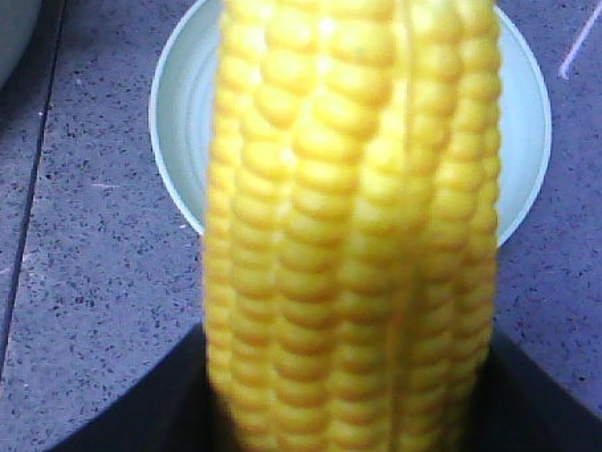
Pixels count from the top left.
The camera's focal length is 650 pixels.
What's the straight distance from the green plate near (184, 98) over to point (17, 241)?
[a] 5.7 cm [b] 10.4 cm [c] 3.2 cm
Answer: b
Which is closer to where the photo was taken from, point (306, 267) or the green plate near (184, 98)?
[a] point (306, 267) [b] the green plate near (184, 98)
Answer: a
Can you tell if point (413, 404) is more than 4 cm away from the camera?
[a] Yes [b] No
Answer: a
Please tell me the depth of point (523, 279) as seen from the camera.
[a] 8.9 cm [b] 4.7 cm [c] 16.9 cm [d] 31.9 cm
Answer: d
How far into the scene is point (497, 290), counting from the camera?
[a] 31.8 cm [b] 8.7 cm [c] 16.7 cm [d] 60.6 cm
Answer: a
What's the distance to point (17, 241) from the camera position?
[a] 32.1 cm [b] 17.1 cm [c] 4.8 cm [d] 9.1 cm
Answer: a
